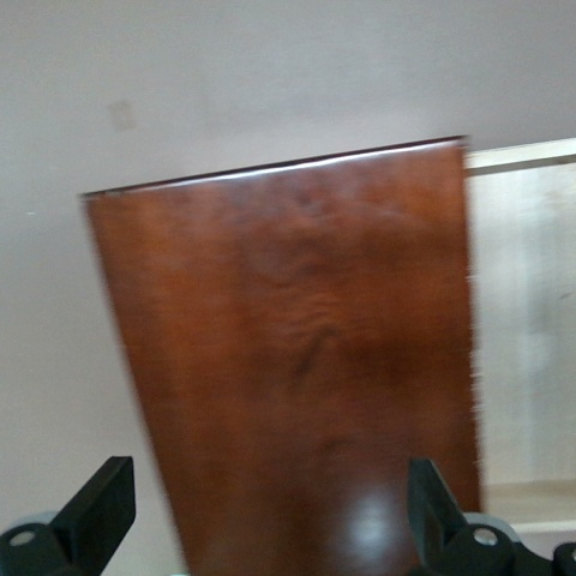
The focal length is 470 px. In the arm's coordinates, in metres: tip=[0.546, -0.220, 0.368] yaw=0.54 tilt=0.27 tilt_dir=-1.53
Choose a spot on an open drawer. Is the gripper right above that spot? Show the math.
Open drawer: at (532, 349)
Where the gripper would land: (316, 309)
Offset right in the picture: about 0.176 m
Offset up in the picture: about -0.064 m
Picture right, in the arm's axes = (cos(yaw), sin(yaw)) = (cos(0.54), sin(0.54)) = (0.858, 0.514)
Picture up, in the arm's axes = (-sin(yaw), cos(yaw)) = (-0.514, 0.858)
Move = offset right * picture right + offset up * picture up = 0.176 * (0.858, 0.514) + (-0.064) * (-0.514, 0.858) = (0.184, 0.036) m
New position = tip + move = (0.546, -0.220) + (0.184, 0.036) = (0.730, -0.184) m
Distance to move = sqrt(0.184^2 + 0.036^2) = 0.187 m
Lined up (within 0.02 m)? 0.187 >= 0.02, so no
